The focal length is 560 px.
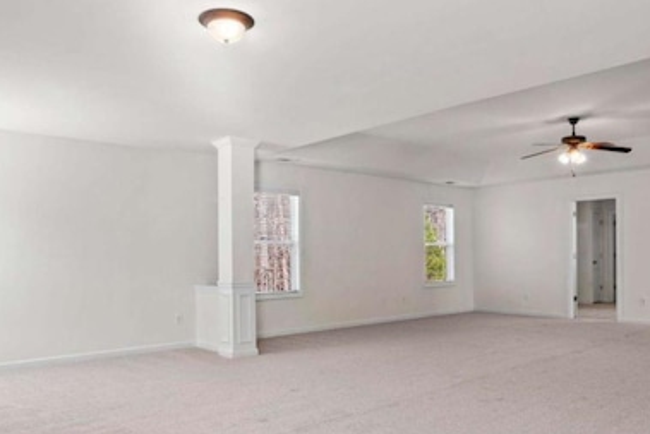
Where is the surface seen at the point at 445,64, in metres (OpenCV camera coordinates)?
(0.83, -1.04, 3.91)

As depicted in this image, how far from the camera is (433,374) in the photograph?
491cm

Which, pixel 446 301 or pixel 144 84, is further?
pixel 446 301

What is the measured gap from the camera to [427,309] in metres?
9.69

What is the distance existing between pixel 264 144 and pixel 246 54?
2929 millimetres

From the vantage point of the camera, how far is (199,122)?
5.54 m

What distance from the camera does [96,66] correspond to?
12.9 feet

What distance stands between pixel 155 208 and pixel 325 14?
423 cm

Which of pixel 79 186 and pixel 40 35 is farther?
pixel 79 186

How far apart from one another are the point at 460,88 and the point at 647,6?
62.0 inches

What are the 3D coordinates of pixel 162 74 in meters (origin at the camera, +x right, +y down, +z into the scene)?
(-1.15, -1.00, 4.13)

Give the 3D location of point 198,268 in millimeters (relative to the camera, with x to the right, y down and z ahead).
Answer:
(-1584, 661, 7013)

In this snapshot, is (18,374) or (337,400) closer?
(337,400)

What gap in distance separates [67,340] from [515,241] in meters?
7.38

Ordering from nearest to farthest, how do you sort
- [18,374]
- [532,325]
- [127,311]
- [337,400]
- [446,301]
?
[337,400], [18,374], [127,311], [532,325], [446,301]

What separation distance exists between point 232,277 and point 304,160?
2.20 metres

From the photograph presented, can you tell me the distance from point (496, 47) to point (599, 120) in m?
3.33

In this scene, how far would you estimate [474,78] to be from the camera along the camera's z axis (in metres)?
4.17

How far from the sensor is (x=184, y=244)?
691cm

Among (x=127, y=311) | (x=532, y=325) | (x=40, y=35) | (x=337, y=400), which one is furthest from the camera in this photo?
(x=532, y=325)

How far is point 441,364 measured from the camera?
5.38 m

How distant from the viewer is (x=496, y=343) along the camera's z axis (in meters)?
6.55

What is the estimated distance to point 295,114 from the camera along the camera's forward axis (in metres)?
5.23
